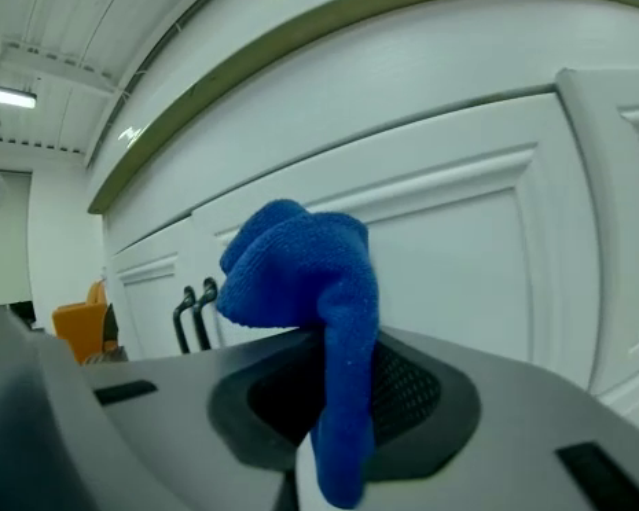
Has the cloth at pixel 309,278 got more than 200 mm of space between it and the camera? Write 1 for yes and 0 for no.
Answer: 0
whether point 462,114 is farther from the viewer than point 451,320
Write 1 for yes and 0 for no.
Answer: 0
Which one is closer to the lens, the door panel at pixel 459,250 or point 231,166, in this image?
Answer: the door panel at pixel 459,250
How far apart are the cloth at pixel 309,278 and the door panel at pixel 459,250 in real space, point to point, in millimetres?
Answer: 82 mm
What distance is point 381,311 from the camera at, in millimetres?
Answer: 123 mm
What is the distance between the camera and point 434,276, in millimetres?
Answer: 107 mm
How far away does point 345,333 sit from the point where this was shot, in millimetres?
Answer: 88 mm
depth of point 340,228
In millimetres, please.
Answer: 92 mm
